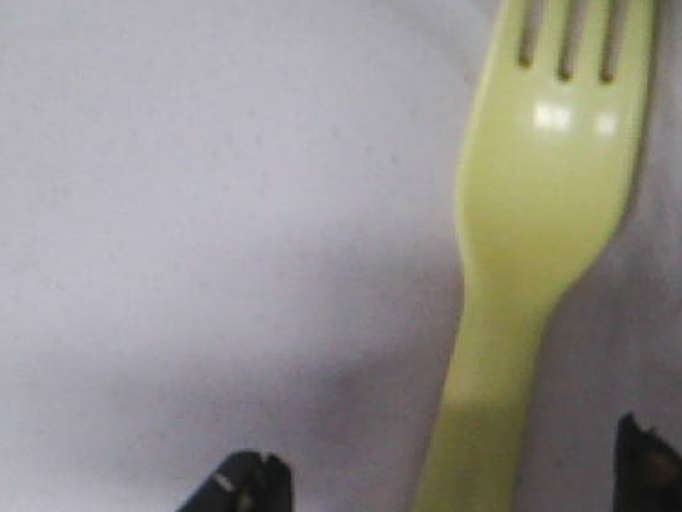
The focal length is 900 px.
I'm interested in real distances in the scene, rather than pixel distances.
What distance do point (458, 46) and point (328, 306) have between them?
45 mm

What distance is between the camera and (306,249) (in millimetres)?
142

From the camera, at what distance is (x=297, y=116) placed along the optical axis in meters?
0.139

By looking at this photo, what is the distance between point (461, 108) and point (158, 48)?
0.154ft

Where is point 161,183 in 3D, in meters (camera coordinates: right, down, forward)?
(-0.027, -0.011, 0.143)

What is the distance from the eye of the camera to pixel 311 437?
0.146 m

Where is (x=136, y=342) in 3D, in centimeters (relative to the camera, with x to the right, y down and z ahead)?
(-3.2, 1.4, 14.7)

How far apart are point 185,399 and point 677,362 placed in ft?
0.254

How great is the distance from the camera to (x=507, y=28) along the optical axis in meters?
0.127

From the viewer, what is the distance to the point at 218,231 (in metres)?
0.143

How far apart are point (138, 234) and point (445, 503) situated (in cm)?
6.3

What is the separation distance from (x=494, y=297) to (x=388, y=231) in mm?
20

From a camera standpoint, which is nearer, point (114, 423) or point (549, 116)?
point (549, 116)

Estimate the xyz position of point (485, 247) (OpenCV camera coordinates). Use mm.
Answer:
(21, -1, 131)

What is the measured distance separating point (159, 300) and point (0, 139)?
0.112 ft

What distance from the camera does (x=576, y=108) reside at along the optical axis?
125 millimetres

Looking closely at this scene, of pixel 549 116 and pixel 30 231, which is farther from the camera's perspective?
pixel 30 231

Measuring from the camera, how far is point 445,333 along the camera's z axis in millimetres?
141

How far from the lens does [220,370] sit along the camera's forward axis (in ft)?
0.479

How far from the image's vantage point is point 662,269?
13.4 centimetres
